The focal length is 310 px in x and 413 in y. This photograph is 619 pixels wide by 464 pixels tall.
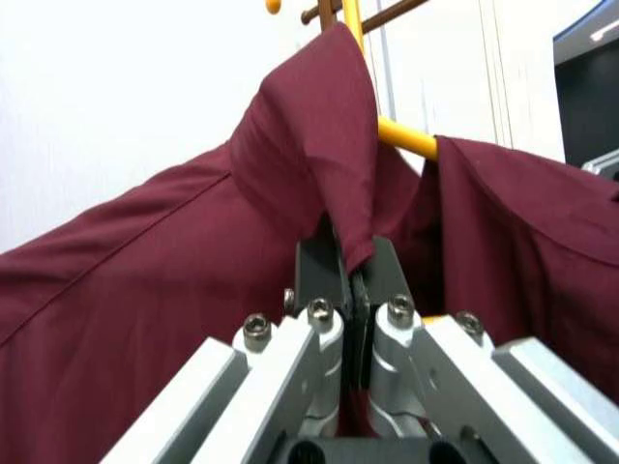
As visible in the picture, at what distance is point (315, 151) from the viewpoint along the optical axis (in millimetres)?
127

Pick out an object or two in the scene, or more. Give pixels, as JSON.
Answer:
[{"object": "shirt", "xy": [145, 291]}]

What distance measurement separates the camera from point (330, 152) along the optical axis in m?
0.126
